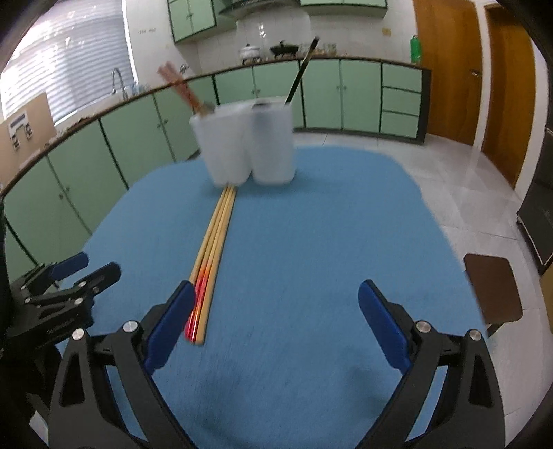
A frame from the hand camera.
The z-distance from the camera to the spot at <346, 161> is 35.2 cm.
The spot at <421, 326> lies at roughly 6.1 cm from the camera.
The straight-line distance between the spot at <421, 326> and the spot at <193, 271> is 20.6 cm.
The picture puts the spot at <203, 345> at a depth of 15.3 cm.
